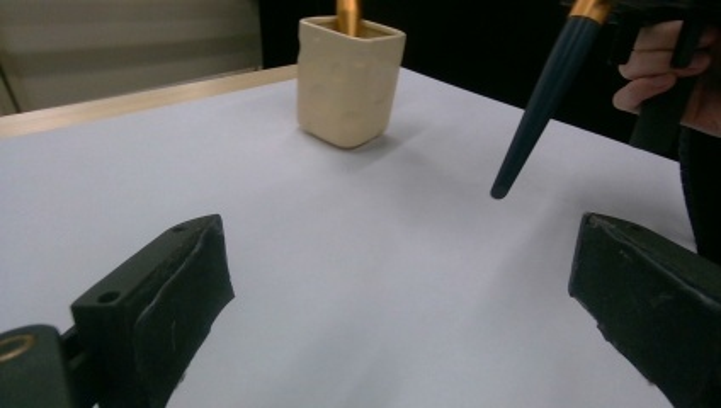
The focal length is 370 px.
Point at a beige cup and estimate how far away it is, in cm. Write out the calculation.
Location: (349, 65)
Opposite edges: (340, 147), (351, 38)
Size in the image = √((351 - 340)² + (147 - 38)²) = 110 px
Actual size ≈ 10.1 cm
Distance = focal length × actual size / size in the image = 370 × 10.1 / 110 = 34.0 cm
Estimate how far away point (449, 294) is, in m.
0.24
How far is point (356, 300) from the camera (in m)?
0.23
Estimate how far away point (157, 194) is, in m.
0.28
